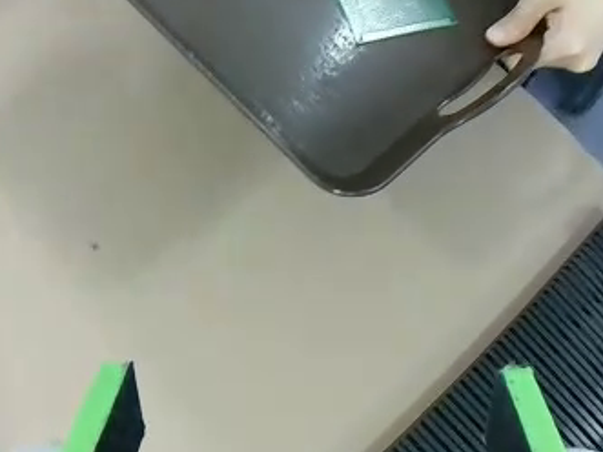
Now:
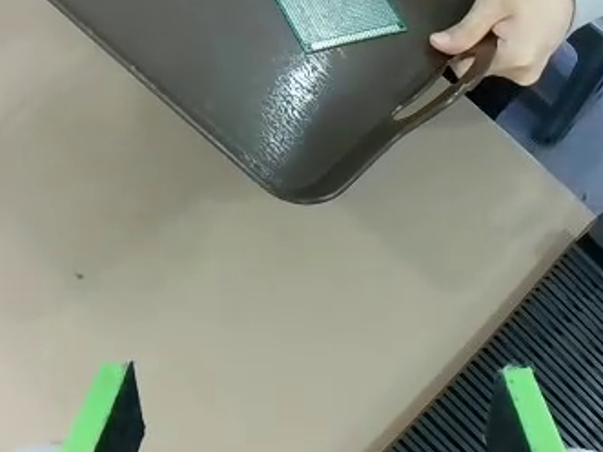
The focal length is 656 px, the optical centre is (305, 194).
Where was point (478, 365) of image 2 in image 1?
[503, 345]
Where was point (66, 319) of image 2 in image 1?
[80, 292]
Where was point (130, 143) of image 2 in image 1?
[147, 109]
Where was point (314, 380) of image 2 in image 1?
[334, 357]
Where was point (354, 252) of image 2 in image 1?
[378, 225]
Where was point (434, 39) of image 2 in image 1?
moved
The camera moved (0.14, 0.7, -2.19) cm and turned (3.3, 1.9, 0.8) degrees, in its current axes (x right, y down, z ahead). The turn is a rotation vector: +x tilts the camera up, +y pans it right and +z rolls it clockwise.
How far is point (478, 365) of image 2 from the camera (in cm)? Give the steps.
Same point in image 1: (503, 345)
Lens distortion: too large to triangulate
Depth by eye ≈ 55.0 cm
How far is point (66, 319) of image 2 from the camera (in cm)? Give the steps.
Same point in image 1: (80, 292)
Lens distortion: too large to triangulate
Depth by eye ≈ 55.2 cm
